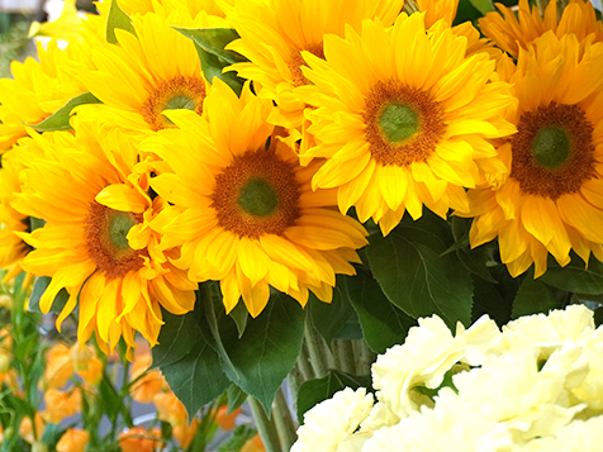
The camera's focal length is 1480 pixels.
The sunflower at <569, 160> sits 885 mm from the camera.
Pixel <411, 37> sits 842 mm from the camera.
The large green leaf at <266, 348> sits 889 mm from the camera.
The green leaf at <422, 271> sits 887 mm from the camera.
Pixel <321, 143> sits 833 mm from the camera.
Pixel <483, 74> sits 833 mm from the camera.
